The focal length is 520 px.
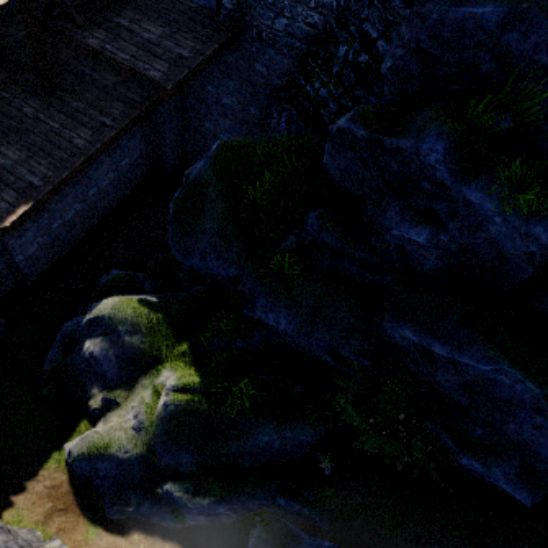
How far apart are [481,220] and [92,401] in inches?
381

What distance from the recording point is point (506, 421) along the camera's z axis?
918cm

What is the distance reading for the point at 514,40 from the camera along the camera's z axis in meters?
7.53

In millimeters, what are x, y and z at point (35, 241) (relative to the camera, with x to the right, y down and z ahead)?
(-6760, -952, 13915)

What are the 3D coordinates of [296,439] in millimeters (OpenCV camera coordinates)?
(355, 3234, 11018)

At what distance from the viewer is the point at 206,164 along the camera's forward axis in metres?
11.7

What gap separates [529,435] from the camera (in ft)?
29.9

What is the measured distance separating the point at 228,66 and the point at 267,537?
11313mm

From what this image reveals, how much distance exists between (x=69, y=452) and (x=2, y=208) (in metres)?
5.91

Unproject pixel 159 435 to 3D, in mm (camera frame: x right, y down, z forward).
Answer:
(-2515, 3377, 11273)

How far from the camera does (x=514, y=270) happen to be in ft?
29.2

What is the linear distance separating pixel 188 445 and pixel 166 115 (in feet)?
31.5

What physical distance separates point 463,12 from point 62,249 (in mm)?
12496

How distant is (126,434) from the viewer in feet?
38.2

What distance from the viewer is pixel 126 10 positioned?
1222 centimetres

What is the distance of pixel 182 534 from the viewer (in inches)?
467

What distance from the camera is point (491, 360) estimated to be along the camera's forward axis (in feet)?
28.4
